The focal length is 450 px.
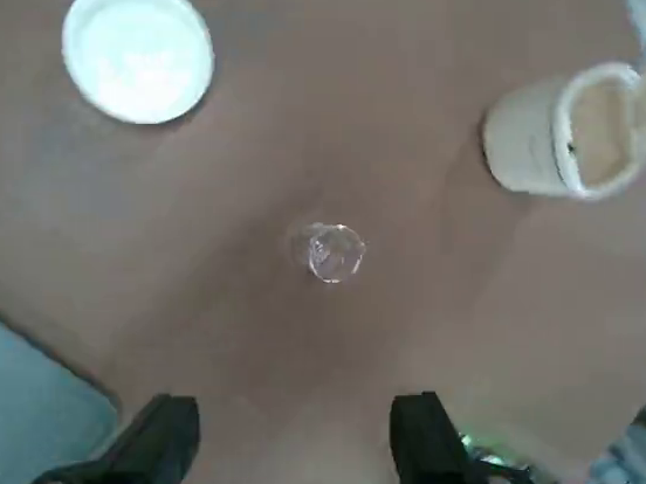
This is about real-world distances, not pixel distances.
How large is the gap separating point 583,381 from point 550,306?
164 mm

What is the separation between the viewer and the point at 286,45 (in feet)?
1.599

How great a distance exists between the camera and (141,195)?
455mm

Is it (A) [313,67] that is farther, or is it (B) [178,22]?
(A) [313,67]

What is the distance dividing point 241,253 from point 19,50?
0.271 metres

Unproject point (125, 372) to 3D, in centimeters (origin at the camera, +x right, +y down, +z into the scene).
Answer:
(-20.7, 13.8, 47.1)

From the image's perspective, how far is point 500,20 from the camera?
1.897ft

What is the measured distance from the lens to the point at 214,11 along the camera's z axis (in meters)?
0.458

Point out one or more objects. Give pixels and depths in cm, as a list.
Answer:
- white bowl (139, 50): 41.4 cm
- measuring cup (329, 253): 53.7 cm

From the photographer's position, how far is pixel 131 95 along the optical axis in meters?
0.412

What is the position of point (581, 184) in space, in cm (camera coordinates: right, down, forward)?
(27.8, -6.2, 48.5)

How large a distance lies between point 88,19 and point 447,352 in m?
0.556

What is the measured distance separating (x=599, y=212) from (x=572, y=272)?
0.336ft

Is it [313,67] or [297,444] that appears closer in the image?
[313,67]

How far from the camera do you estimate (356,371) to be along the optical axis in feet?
1.874

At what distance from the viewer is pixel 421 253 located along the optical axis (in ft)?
1.911

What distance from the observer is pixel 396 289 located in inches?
22.66

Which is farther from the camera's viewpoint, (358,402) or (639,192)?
(639,192)
